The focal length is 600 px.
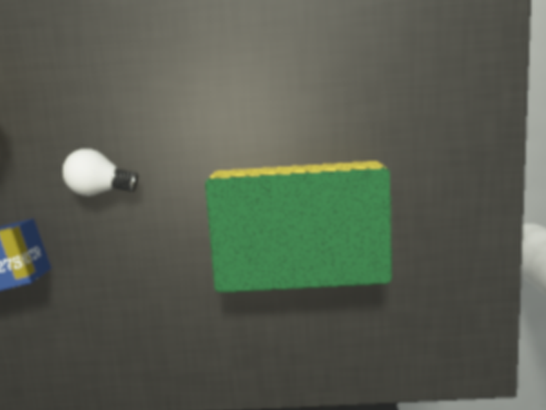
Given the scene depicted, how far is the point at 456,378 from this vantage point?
422mm

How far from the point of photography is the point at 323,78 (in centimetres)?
38.8

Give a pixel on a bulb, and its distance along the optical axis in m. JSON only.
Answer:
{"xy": [97, 175], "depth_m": 0.376}

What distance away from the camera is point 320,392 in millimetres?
426

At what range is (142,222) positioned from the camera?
40.8 centimetres

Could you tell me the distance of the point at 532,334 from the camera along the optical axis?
1075mm

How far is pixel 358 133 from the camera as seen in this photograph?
394 mm

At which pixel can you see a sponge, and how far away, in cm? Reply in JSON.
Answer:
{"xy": [300, 227], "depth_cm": 36.4}

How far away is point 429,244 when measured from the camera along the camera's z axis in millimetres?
405

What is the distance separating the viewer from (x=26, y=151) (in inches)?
15.81

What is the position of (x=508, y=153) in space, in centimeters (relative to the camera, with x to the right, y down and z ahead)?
(15.5, -3.3, 39.3)

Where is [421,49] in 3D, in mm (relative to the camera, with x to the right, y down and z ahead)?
(94, -97, 384)
